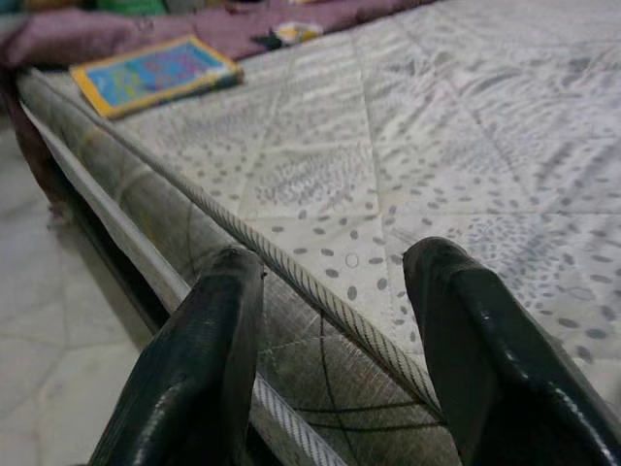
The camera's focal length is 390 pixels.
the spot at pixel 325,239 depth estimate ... 24.8 centimetres
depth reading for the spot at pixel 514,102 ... 39.7 centimetres
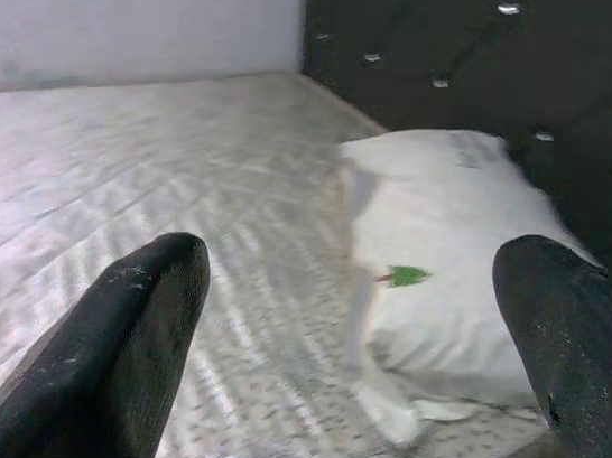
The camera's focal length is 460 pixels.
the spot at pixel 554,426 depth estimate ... 7.9 centimetres
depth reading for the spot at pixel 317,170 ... 101.2 centimetres
